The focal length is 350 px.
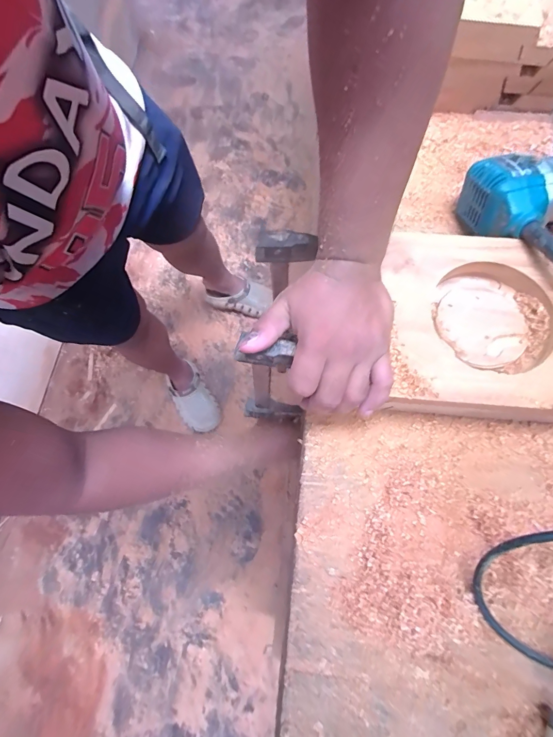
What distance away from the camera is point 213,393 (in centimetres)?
121.3

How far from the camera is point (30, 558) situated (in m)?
1.082

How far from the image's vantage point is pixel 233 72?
165.5 centimetres

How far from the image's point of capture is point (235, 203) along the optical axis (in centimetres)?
145.8

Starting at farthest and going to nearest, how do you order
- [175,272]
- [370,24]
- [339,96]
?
[175,272]
[339,96]
[370,24]

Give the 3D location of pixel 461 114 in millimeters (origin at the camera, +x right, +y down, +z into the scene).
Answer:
(241, -331, 458)

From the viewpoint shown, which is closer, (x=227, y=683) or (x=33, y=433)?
(x=33, y=433)

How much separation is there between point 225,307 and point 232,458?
2.876 ft

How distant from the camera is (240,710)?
3.228 feet

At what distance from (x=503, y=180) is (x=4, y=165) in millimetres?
413

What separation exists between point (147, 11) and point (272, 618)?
2696 millimetres

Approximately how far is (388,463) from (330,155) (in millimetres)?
264

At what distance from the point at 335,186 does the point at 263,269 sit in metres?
1.151

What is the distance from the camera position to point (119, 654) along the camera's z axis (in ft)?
3.336

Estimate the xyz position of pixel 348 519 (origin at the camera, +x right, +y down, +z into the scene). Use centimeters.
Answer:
(6.6, 13.7, 32.1)

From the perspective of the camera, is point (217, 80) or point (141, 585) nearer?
point (141, 585)

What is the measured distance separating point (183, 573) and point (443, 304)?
1095 mm

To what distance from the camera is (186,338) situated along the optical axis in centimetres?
128.1

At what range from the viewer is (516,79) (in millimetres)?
417

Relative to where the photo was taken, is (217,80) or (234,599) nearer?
(234,599)

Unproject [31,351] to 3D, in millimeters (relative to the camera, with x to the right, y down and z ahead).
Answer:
(-776, -53, 1117)

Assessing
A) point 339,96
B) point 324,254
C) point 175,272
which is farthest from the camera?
point 175,272

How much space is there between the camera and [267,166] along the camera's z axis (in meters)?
1.520
